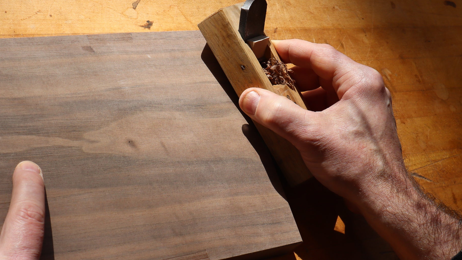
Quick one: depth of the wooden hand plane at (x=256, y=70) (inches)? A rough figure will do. It's 15 in away.
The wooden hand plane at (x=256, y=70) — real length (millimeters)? Looks like 140 mm.
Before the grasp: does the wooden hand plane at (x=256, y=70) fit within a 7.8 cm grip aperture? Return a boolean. true
